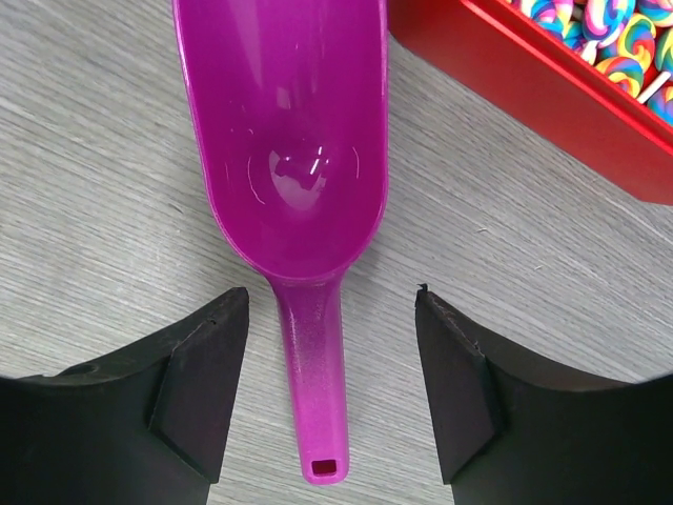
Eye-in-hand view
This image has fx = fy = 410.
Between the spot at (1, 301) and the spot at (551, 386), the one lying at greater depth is the spot at (1, 301).
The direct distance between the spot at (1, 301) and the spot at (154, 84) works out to 10.3 cm.
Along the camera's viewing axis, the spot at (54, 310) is 16.3 cm out.
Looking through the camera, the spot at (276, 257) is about 13.4 cm away.
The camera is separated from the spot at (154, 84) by 15.0 cm.
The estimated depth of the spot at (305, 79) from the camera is 13.0 cm.
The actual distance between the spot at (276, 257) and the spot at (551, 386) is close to 9.1 cm.
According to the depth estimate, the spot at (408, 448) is 21.6 cm from the camera.
